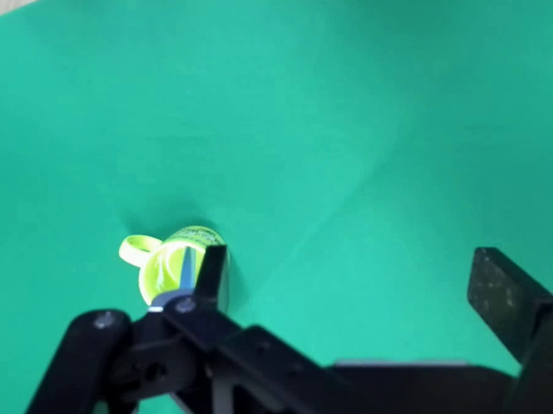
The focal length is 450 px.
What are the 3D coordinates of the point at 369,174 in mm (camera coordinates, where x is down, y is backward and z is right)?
(-39, -545, 111)

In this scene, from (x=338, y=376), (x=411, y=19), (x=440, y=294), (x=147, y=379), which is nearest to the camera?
(x=338, y=376)

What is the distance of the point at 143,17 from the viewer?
0.52m

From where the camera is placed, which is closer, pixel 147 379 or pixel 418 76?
pixel 147 379

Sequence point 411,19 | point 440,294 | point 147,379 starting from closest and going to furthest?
1. point 147,379
2. point 411,19
3. point 440,294

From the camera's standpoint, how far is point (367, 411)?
0.239ft

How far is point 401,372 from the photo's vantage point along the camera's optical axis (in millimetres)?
95

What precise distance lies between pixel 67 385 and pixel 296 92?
1.577ft

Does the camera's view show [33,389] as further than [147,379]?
Yes

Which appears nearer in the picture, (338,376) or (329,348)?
(338,376)

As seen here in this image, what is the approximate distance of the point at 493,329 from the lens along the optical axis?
0.15 metres

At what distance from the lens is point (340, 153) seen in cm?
54.2

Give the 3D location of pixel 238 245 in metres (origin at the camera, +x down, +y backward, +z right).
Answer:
(0.048, -0.560, -0.047)

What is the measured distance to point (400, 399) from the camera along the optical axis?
3.40 inches

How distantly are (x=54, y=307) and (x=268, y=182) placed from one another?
0.32m

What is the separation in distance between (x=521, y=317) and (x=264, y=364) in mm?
84

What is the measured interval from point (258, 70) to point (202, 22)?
0.08 meters

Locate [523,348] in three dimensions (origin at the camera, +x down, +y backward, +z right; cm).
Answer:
(4.1, -13.1, 7.1)

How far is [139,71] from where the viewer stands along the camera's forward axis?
531mm

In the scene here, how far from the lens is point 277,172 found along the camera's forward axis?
546mm

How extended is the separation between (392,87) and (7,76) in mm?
453

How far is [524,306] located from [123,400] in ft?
0.36

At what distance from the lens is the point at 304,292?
1.868ft
